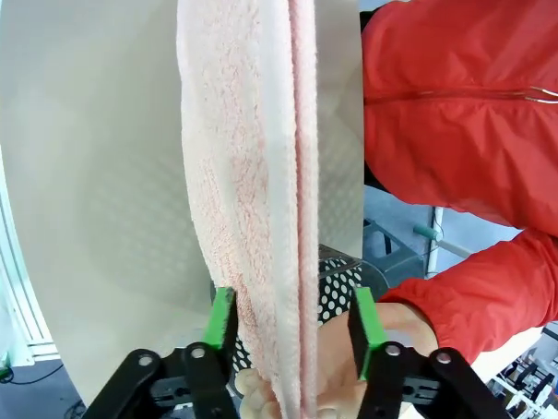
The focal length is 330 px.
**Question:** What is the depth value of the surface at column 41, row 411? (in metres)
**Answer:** 1.363 m

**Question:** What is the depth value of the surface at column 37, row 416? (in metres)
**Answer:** 1.352 m

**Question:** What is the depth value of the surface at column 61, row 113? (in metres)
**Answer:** 0.391 m

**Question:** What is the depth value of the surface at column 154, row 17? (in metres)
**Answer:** 0.405 m

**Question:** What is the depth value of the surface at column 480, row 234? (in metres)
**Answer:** 2.198 m

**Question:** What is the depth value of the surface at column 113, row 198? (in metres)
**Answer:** 0.449 m

